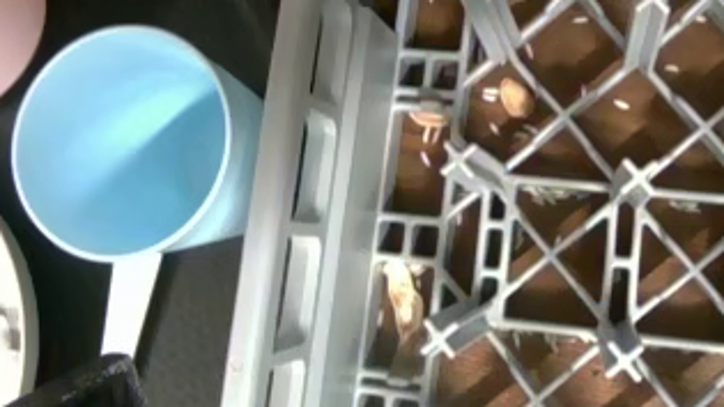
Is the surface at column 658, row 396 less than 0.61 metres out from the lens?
Yes.
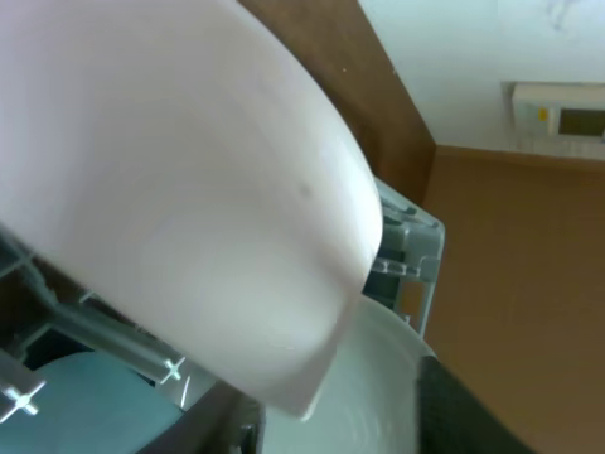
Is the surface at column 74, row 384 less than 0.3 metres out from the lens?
Yes.
